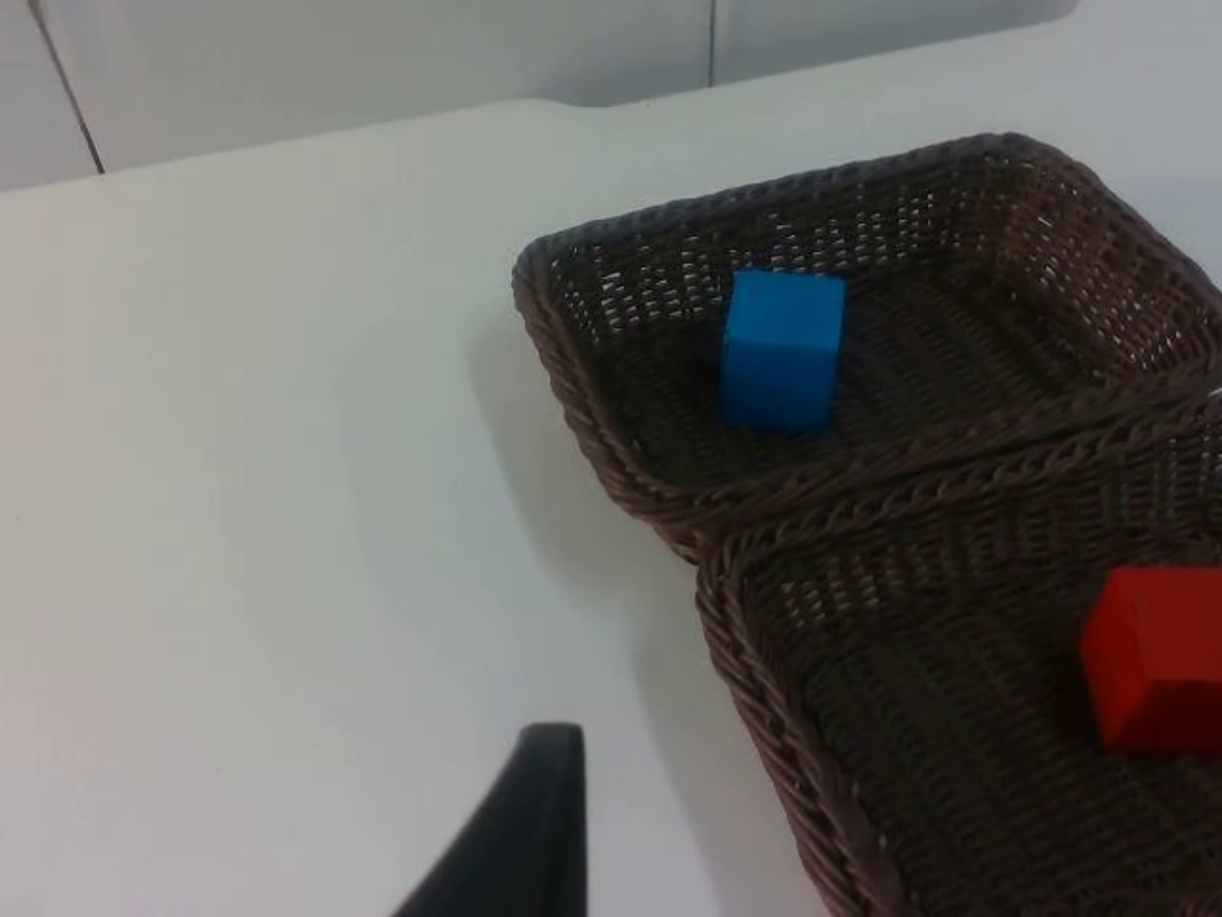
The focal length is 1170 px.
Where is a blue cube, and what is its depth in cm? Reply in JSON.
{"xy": [783, 325], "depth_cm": 50.4}
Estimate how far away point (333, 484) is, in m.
0.540
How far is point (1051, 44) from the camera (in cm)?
80.0
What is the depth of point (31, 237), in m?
0.674
